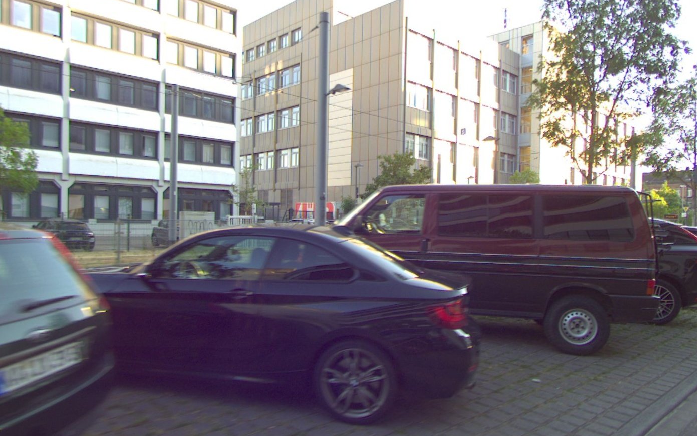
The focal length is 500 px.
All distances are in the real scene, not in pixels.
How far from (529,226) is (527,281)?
668 mm

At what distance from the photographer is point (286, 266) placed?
15.5 feet

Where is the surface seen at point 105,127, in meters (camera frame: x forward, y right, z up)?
(30.06, -15.23, 5.43)

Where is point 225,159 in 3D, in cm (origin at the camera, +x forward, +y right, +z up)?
(3658, -924, 415)

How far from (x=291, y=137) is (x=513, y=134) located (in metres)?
26.4

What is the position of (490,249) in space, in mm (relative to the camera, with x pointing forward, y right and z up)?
(6252, 1710, -373)

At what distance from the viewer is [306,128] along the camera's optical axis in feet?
183

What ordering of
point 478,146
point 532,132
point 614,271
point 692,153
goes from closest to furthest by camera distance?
point 614,271, point 692,153, point 478,146, point 532,132

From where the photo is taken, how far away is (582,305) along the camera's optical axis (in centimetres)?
607

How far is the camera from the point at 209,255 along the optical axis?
5403mm

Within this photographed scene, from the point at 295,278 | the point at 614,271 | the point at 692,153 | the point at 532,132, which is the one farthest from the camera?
the point at 532,132

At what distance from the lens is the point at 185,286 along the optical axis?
3921 mm

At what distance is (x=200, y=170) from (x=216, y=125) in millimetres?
3359

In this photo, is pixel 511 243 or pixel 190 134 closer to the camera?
pixel 511 243

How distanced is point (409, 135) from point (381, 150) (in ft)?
9.51

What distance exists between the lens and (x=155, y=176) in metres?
32.0

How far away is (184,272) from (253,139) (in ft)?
199

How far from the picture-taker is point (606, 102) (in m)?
11.4

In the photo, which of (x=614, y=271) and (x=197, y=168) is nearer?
(x=614, y=271)

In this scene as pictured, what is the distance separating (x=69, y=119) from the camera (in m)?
28.5

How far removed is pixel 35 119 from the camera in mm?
27236

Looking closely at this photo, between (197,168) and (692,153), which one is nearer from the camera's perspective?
(692,153)

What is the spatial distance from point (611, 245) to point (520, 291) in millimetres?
1122
